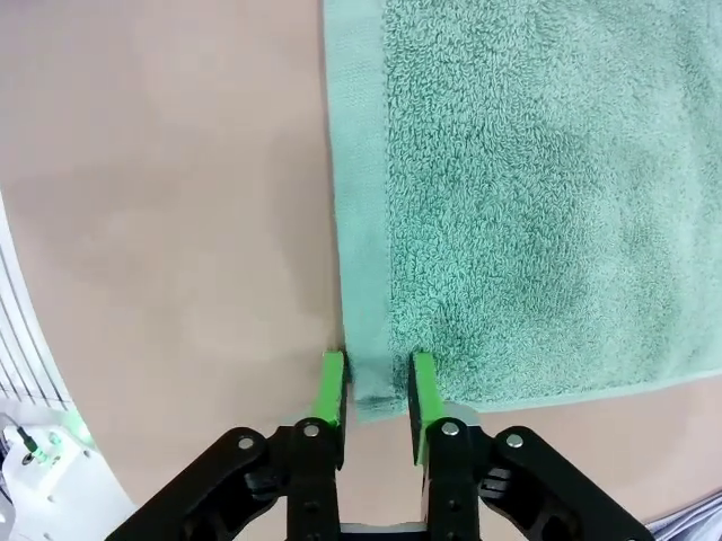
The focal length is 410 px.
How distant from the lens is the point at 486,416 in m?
0.170

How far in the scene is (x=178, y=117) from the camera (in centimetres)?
11.7

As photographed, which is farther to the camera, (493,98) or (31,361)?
(31,361)

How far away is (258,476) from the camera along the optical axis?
0.299ft

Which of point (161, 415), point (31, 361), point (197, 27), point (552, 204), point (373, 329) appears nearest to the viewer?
point (197, 27)

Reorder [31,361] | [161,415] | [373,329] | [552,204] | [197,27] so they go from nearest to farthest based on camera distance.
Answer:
[197,27], [552,204], [373,329], [161,415], [31,361]

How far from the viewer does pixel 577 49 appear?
0.106 meters

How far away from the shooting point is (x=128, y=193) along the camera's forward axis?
127 millimetres

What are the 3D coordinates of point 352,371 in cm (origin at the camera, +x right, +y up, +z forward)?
(-0.4, -3.6, 15.8)

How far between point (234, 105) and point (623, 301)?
16.4cm

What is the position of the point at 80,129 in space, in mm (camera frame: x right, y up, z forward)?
(-103, 55, 116)

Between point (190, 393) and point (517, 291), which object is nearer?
point (517, 291)

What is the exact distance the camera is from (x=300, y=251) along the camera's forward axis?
0.450 feet

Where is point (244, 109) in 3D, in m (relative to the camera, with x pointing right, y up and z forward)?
(-0.037, 0.053, 0.117)

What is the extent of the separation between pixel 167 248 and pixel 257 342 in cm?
4.9

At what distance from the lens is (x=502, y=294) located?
14.4 cm

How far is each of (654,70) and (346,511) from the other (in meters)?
0.251

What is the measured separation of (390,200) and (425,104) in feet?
0.107

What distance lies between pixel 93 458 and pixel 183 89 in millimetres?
448

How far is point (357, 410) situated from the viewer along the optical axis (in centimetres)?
16.6

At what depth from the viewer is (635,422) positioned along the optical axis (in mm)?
176

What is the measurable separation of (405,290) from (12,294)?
40.7cm

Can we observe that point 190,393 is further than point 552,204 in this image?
Yes
